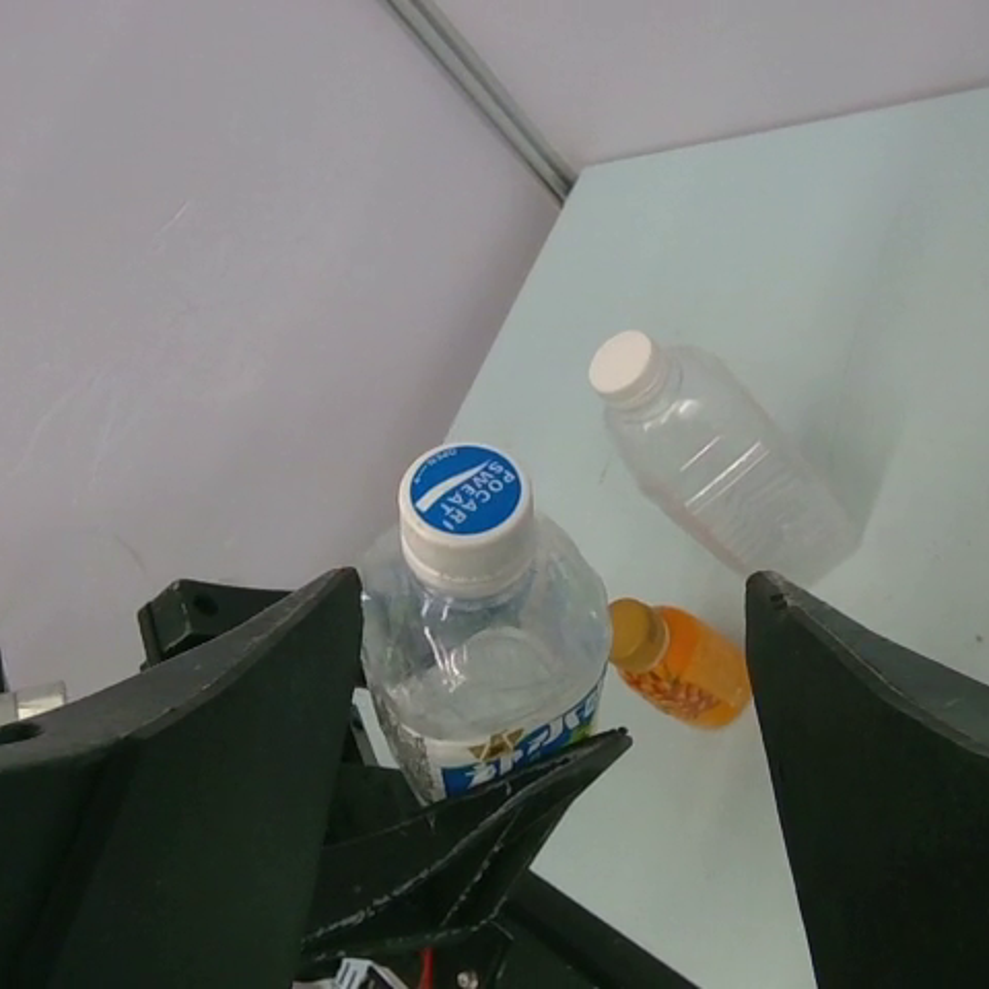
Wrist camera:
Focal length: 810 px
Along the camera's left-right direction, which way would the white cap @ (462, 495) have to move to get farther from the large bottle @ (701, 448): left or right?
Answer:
left
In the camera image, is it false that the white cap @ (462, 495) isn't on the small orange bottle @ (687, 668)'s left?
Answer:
yes
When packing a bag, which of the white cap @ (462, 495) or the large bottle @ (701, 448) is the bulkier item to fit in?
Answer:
the large bottle
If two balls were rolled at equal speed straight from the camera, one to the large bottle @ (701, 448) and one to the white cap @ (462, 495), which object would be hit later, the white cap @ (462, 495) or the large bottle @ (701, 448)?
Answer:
the large bottle
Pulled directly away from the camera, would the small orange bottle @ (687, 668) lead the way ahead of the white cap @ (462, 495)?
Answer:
yes
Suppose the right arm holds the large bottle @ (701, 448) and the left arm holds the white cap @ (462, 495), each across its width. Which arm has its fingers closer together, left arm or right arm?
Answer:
left arm
